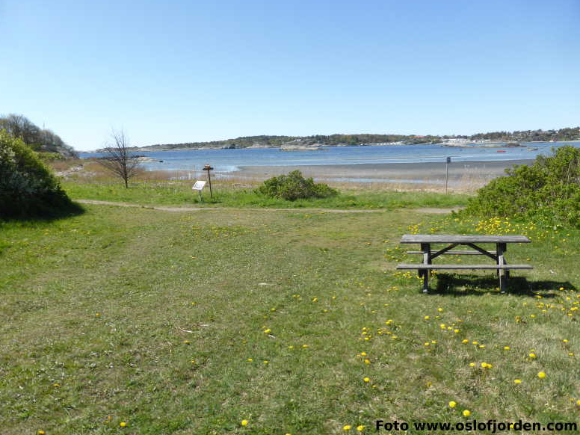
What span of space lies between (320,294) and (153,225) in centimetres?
940

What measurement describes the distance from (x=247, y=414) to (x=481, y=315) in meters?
3.82

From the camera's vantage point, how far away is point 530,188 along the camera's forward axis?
503 inches

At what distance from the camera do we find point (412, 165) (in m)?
58.6

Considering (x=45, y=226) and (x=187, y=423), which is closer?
(x=187, y=423)

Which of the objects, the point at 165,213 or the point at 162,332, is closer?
the point at 162,332

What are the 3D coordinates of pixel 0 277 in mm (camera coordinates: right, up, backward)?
(-6140, -1276, -8651)

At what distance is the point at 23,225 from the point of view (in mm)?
13134

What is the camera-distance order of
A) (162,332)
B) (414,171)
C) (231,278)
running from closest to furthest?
(162,332) < (231,278) < (414,171)

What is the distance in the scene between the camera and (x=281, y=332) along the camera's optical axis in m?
5.99

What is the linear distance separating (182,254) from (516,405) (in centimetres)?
883

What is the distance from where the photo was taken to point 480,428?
144 inches

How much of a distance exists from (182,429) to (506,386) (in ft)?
10.7

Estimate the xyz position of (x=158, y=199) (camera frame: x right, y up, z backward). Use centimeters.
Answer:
(-735, 102, -2275)

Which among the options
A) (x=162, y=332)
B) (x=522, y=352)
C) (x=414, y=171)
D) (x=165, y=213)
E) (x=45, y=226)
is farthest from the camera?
(x=414, y=171)

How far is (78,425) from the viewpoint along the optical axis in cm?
393

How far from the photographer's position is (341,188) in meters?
28.4

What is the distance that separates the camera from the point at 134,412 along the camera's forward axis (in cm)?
414

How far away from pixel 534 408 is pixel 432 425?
1.00 meters

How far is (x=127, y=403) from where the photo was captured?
14.1 ft

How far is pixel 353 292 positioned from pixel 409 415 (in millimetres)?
3795

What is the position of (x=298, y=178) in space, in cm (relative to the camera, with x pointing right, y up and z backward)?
(47, 212, -2215)

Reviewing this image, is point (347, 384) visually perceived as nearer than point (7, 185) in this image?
Yes
